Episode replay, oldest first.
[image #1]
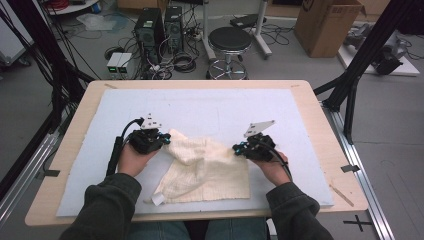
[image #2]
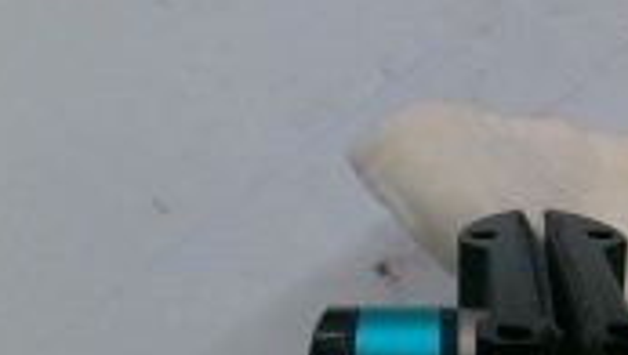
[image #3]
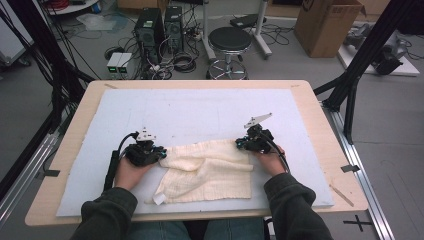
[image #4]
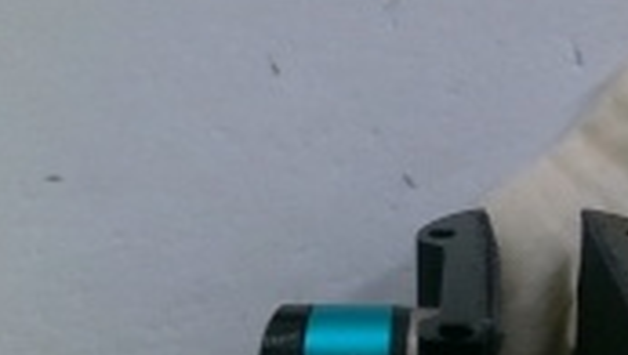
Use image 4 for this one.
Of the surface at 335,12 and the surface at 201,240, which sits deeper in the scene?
the surface at 335,12
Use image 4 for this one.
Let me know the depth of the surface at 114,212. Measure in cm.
12.7cm
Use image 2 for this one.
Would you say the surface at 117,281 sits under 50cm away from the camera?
yes
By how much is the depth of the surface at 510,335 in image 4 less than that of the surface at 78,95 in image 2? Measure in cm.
13.2cm
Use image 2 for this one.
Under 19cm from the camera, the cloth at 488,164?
yes
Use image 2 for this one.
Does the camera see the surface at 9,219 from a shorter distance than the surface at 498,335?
no
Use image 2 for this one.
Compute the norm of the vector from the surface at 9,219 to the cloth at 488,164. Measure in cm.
12.3cm
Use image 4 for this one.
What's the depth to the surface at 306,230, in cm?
12.2cm
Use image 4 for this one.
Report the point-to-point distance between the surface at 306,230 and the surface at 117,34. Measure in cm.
5.2cm
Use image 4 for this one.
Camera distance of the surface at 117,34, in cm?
14.6cm
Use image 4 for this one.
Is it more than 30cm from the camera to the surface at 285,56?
no
